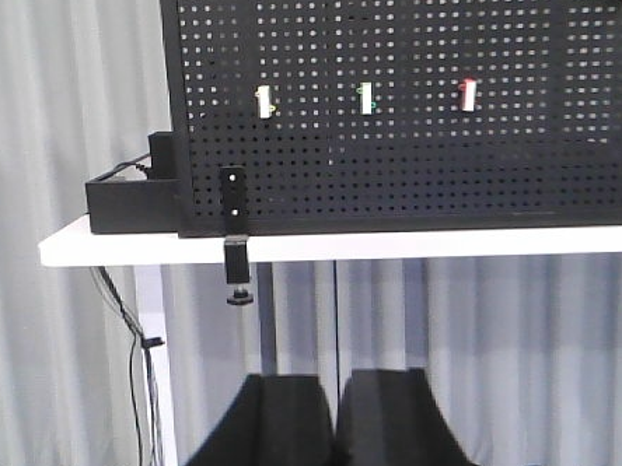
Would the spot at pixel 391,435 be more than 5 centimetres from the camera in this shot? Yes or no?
yes
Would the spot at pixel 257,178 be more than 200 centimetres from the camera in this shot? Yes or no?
no
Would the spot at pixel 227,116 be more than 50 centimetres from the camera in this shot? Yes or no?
yes
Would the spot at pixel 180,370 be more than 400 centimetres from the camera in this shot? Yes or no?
no
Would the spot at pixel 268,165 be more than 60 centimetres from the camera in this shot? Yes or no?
yes
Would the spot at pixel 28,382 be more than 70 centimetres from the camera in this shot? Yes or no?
yes
